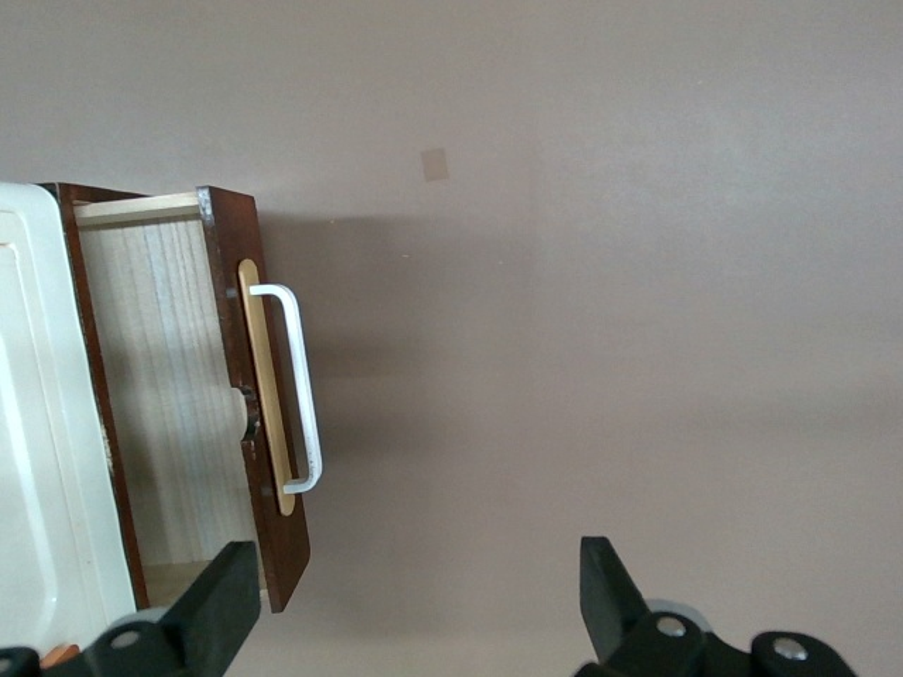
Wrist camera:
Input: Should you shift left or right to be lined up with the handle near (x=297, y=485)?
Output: left
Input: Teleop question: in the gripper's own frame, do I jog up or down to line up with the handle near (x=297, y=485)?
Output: down
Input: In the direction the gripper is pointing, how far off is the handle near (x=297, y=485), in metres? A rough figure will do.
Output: 0.26
